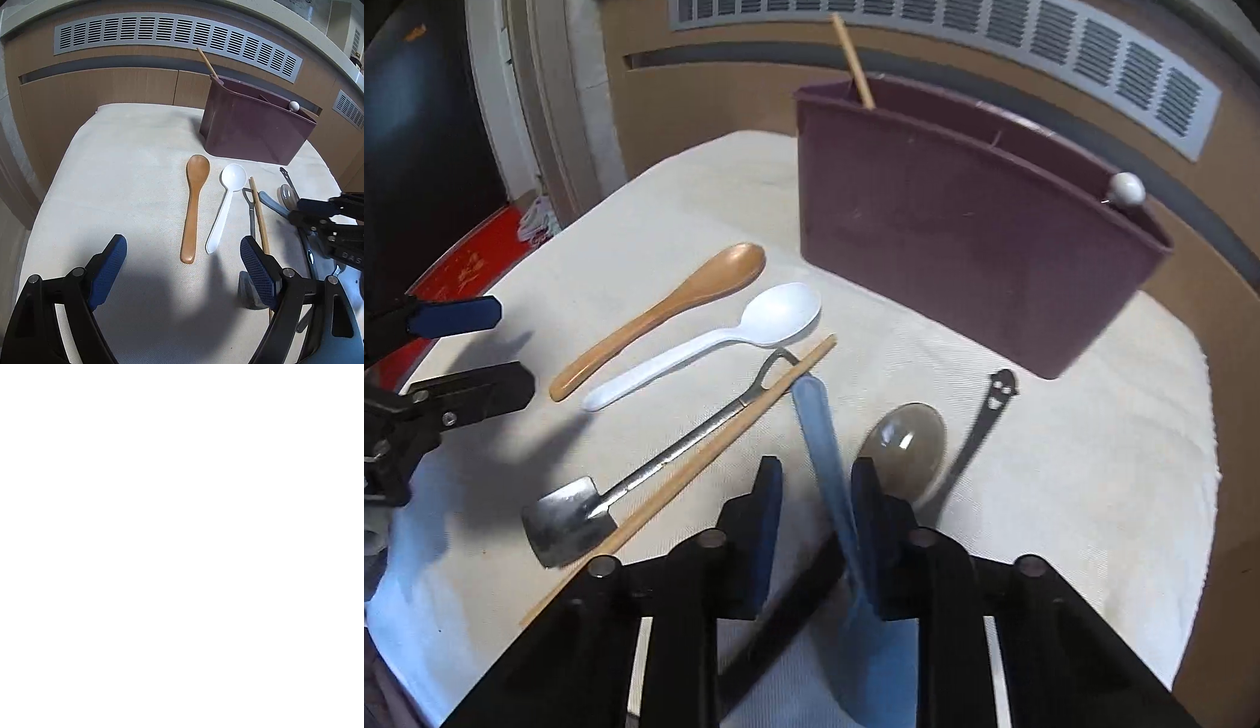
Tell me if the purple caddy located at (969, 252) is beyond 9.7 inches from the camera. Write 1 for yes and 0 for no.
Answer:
0
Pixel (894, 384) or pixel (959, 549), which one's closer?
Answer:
pixel (959, 549)
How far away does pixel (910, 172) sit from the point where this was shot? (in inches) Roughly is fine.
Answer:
6 inches
